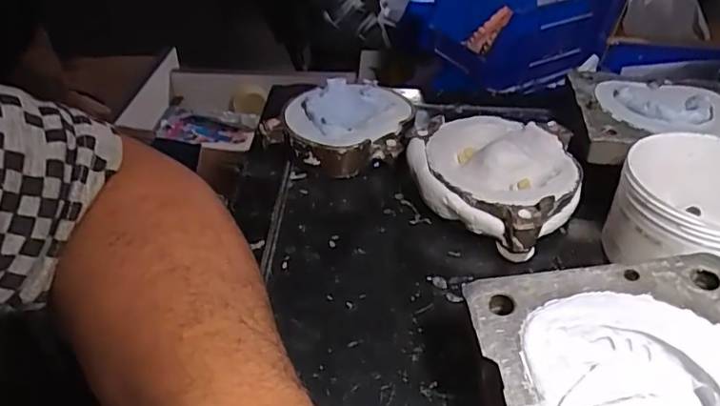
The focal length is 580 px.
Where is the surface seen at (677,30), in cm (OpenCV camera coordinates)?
(47.0, -25.4, 85.4)

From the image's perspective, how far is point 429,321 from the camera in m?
0.305

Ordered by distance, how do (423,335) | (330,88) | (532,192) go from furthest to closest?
(330,88) → (532,192) → (423,335)

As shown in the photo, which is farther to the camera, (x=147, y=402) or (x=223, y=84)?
(x=223, y=84)

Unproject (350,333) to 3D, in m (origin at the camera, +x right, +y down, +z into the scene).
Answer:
(-0.005, 0.067, 0.296)

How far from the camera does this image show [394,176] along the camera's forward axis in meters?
0.411

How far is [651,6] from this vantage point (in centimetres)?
85.1

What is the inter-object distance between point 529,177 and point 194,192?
0.666 feet

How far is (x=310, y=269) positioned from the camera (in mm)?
335

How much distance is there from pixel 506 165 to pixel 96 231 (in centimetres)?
23.7

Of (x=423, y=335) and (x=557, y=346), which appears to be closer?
(x=557, y=346)

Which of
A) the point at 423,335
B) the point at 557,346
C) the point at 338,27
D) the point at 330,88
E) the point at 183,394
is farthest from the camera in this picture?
the point at 338,27

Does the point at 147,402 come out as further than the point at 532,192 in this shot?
No

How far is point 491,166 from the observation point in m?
0.362

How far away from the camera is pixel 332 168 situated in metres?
0.400

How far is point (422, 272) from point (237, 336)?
0.150 meters

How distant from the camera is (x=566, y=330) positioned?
0.234 metres

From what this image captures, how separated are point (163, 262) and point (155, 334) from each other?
36 mm

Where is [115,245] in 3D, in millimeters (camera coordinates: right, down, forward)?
(-104, 18, 246)

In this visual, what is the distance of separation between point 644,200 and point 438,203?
0.113 m

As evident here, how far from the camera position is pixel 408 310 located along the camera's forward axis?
12.22 inches

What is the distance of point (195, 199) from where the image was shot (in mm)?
272

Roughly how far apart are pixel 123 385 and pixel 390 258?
0.559ft
